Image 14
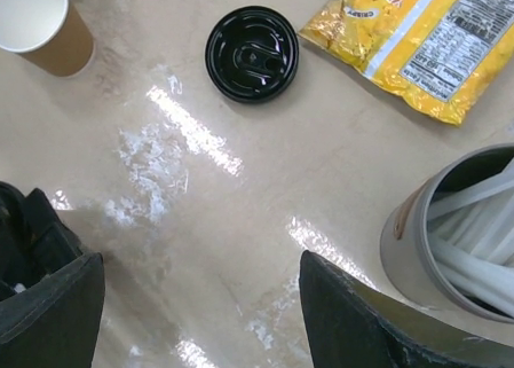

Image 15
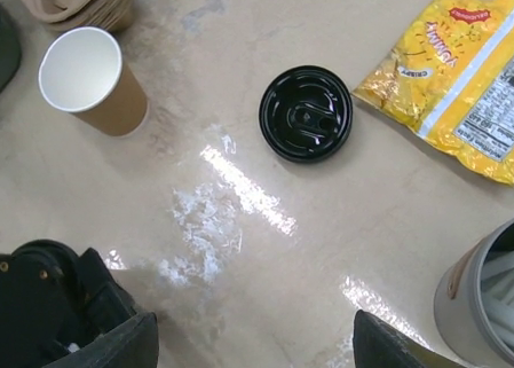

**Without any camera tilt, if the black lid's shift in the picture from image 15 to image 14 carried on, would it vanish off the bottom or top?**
top

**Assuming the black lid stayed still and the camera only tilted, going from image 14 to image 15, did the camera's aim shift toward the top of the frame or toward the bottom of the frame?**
toward the top of the frame

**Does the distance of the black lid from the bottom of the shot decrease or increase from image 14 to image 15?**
decrease

